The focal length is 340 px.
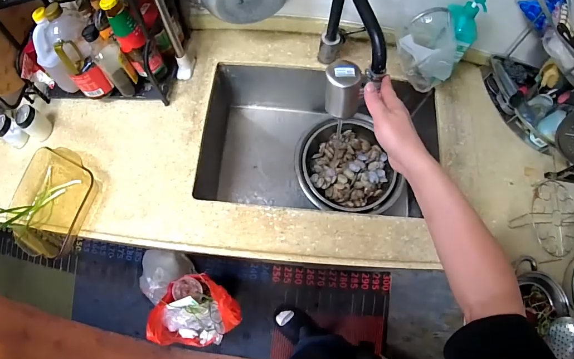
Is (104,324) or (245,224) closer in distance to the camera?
(245,224)

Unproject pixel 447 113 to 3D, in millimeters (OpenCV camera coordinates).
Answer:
(409, -175, 799)

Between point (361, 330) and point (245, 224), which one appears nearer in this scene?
point (245, 224)

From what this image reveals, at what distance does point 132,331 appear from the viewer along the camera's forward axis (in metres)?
1.309

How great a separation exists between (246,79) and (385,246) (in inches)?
22.00

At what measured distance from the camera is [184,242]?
686mm

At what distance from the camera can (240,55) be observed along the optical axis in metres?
0.819

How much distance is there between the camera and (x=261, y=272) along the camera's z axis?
1.441 metres

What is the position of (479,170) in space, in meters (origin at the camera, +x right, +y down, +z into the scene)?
(0.472, -0.029, 0.752)

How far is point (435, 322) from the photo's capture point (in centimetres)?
88.1

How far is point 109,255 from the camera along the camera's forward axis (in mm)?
1404

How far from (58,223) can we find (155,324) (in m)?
0.478

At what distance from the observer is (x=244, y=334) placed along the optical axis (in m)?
1.350

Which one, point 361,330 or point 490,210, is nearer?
point 490,210

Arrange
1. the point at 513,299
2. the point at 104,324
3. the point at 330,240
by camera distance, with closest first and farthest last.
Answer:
the point at 513,299, the point at 330,240, the point at 104,324

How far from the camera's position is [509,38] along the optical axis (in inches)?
28.50

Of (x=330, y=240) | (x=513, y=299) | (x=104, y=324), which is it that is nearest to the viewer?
(x=513, y=299)

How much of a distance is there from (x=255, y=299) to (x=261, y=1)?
47.16 inches

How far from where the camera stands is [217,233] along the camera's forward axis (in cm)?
69.1

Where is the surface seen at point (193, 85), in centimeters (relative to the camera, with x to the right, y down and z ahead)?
(-22.7, -22.9, 79.3)

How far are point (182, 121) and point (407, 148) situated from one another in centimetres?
52.8

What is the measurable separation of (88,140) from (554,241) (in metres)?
1.170

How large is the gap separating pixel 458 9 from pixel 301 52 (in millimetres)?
400
